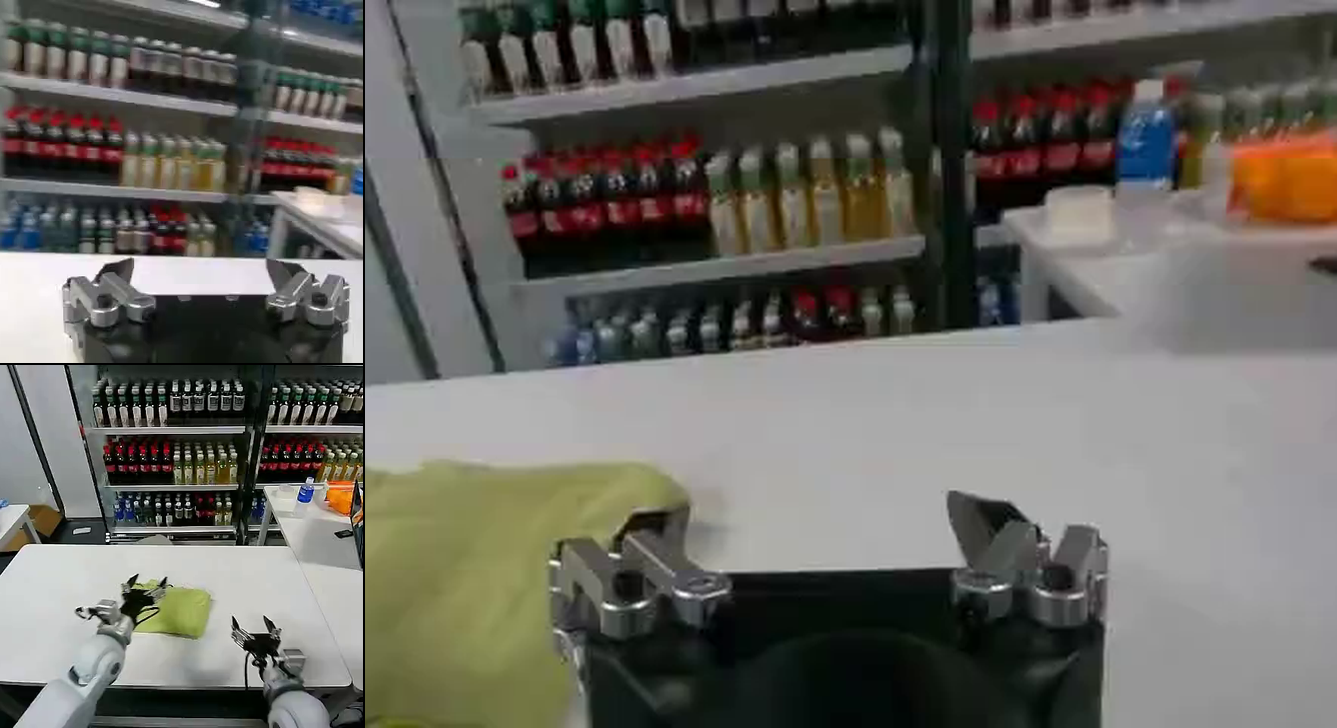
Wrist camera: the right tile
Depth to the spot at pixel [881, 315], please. 1436 millimetres
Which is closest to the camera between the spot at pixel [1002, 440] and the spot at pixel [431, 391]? the spot at pixel [1002, 440]
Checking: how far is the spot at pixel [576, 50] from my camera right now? 1246 millimetres
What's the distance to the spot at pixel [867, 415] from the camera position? 530 millimetres
